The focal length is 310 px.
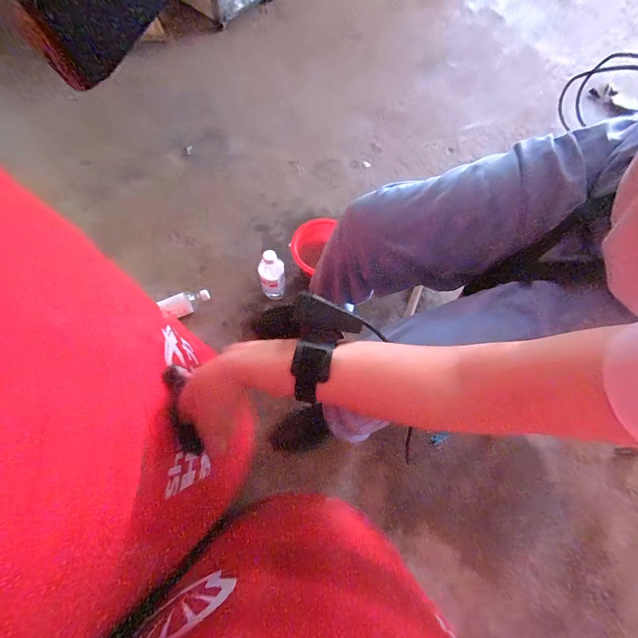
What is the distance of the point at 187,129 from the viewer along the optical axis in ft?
3.33

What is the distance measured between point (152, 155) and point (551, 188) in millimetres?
1135

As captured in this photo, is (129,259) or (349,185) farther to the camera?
(349,185)

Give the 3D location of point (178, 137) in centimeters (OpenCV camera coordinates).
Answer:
(-46.5, -60.2, 101.3)

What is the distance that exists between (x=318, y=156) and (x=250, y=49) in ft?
1.34

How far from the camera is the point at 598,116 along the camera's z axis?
152.5cm

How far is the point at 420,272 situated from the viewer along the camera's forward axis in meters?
0.49

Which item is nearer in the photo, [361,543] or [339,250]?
[339,250]

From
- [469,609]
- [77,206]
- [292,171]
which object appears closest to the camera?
[469,609]

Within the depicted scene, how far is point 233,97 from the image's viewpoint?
106.8cm

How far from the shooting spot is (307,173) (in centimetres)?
119.6

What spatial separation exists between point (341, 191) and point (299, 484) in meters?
1.08

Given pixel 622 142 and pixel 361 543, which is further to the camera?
pixel 361 543

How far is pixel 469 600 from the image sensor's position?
767 millimetres

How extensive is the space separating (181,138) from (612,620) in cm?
181.5

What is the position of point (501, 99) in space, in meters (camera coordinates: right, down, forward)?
(1.075, -1.291, 1.798)

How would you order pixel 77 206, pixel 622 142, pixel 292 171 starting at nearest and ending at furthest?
pixel 622 142, pixel 77 206, pixel 292 171

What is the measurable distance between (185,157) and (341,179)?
0.59 m

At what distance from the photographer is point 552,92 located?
6.045ft

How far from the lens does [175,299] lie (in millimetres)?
900

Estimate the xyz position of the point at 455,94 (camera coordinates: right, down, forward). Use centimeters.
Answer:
(76.9, -126.5, 171.9)

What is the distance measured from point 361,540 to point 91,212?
3.991 feet

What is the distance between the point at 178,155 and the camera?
3.480ft
